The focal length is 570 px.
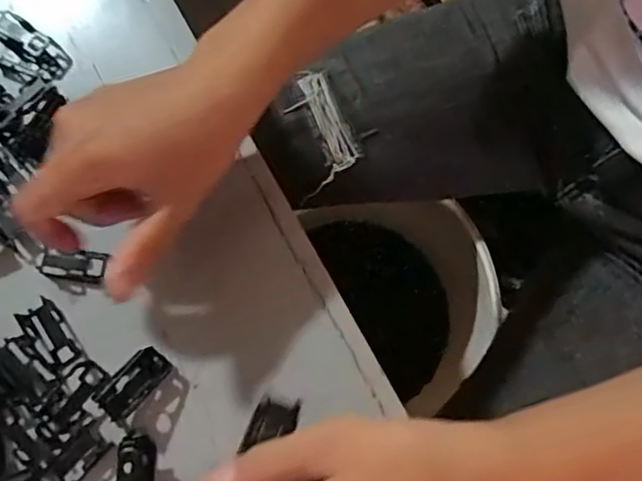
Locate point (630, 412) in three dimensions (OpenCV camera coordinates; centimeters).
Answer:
(13.6, 7.5, 24.5)

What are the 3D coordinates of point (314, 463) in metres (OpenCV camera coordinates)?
(-0.002, 0.093, 0.239)

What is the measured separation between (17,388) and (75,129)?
15.9cm

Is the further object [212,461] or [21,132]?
[21,132]

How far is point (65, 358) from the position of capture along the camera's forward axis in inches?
12.87

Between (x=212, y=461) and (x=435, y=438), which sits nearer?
(x=435, y=438)

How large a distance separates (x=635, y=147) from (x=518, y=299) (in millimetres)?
212

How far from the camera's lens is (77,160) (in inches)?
9.83

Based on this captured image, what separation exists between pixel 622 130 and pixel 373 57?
19.3 cm

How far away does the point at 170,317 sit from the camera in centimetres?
32.1

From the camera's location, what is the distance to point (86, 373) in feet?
1.063

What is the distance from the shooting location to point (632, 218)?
1.348 ft

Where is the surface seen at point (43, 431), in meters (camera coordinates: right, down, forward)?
(-0.152, 0.104, 0.317)

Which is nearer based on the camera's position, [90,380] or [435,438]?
[435,438]

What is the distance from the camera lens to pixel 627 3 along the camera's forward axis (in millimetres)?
272

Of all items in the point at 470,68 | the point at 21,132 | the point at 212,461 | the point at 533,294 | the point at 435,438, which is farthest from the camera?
the point at 533,294

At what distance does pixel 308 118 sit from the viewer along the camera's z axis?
17.64 inches

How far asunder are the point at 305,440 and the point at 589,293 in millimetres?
287

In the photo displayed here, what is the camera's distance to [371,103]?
447mm

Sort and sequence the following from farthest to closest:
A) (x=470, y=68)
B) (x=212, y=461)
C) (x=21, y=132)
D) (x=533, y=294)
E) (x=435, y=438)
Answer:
(x=533, y=294) → (x=470, y=68) → (x=21, y=132) → (x=212, y=461) → (x=435, y=438)

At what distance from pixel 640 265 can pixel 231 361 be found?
0.308 metres

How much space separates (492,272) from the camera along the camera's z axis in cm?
51.5

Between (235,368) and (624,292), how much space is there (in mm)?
292
